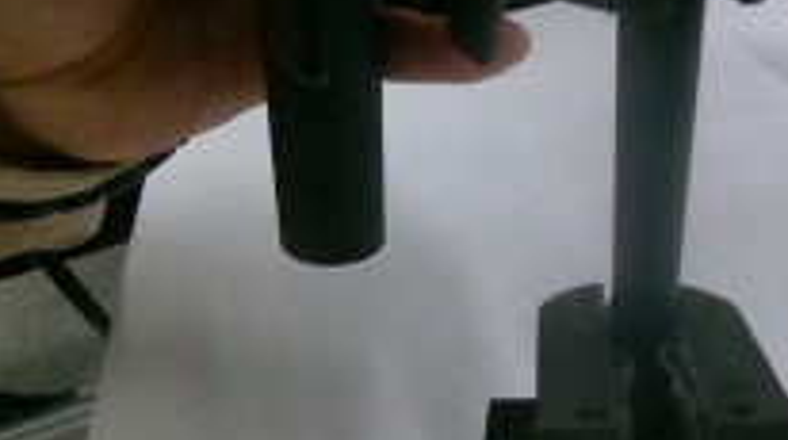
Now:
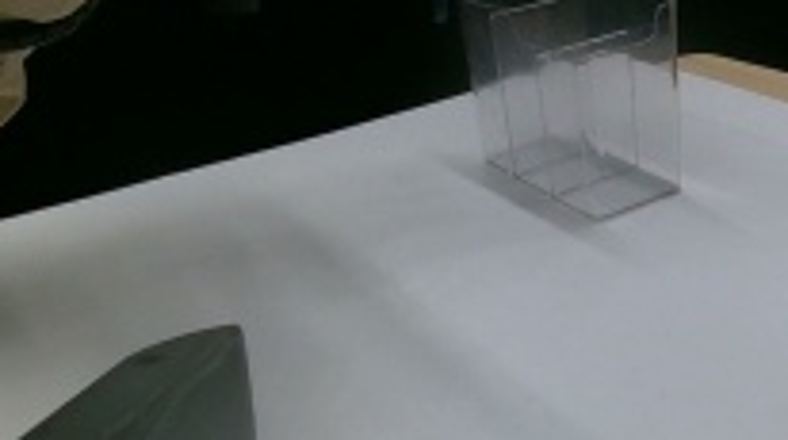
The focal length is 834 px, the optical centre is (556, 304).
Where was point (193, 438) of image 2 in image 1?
on the gripper
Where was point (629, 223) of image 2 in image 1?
out of view
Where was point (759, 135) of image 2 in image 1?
out of view
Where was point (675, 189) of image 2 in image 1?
out of view
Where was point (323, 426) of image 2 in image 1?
out of view
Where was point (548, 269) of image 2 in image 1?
out of view
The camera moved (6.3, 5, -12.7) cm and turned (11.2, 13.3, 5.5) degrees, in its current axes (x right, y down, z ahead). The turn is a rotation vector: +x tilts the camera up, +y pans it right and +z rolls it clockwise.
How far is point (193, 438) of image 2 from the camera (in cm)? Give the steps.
Same point in image 1: it moves with the camera, so can't triangulate
Estimated depth ≈ 7.0 cm
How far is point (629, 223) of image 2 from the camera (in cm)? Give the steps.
Same point in image 1: out of view, so can't triangulate
Estimated depth ≈ 42.5 cm
